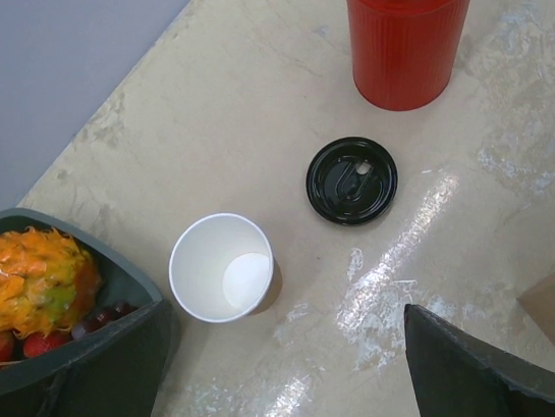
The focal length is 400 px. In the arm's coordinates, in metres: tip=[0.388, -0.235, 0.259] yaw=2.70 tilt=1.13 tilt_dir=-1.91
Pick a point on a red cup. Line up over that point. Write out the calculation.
Red cup: at (404, 38)
Where the gripper would land: (349, 340)
Error right in the image ≈ 0.064 m
Error up in the image ≈ 0.233 m
Image right, in the arm's axes = (cos(yaw), sin(yaw)) = (cos(2.70), sin(2.70)) = (-0.904, 0.427)
Image up, in the arm's axes = (-sin(yaw), cos(yaw)) = (-0.427, -0.904)
Move = error right × image right + error up × image up = 0.064 × (-0.904, 0.427) + 0.233 × (-0.427, -0.904) = (-0.157, -0.183) m
Target = tip + move = (0.388, -0.235) + (-0.157, -0.183) = (0.231, -0.418) m
Length of the move = √((-0.157)² + (-0.183)²) = 0.241 m
Already lined up (within 0.02 m)? 0.241 ≥ 0.02, so no
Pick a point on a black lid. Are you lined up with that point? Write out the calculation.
Black lid: at (352, 176)
Where the gripper would land: (349, 340)
Error right in the image ≈ 0.009 m
Error up in the image ≈ 0.160 m
Image right, in the arm's axes = (cos(yaw), sin(yaw)) = (cos(2.70), sin(2.70)) = (-0.904, 0.427)
Image up, in the arm's axes = (-sin(yaw), cos(yaw)) = (-0.427, -0.904)
Move = error right × image right + error up × image up = 0.009 × (-0.904, 0.427) + 0.160 × (-0.427, -0.904) = (-0.076, -0.141) m
Target = tip + move = (0.388, -0.235) + (-0.076, -0.141) = (0.312, -0.376) m
Length of the move = √((-0.076)² + (-0.141)²) = 0.160 m
Lined up (within 0.02 m)? 0.160 ≥ 0.02, so no
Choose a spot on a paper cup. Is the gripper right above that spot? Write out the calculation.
Paper cup: at (221, 272)
Where the gripper would land: (349, 340)
Error right in the image ≈ -0.124 m
Error up in the image ≈ 0.066 m
Image right, in the arm's axes = (cos(yaw), sin(yaw)) = (cos(2.70), sin(2.70)) = (-0.904, 0.427)
Image up, in the arm's axes = (-sin(yaw), cos(yaw)) = (-0.427, -0.904)
Move = error right × image right + error up × image up = -0.124 × (-0.904, 0.427) + 0.066 × (-0.427, -0.904) = (0.084, -0.113) m
Target = tip + move = (0.388, -0.235) + (0.084, -0.113) = (0.472, -0.348) m
Length of the move = √(0.084² + (-0.113)²) = 0.141 m
Lined up (within 0.02 m)? 0.141 ≥ 0.02, so no
